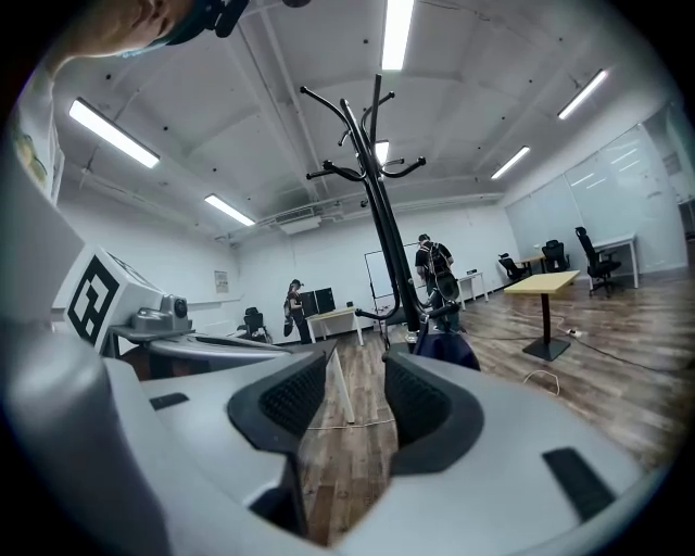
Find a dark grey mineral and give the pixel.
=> no dark grey mineral in view
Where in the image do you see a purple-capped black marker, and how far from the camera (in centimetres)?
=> not visible
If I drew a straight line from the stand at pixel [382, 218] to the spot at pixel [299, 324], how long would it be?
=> 320 cm
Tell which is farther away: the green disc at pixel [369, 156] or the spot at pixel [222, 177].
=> not in view
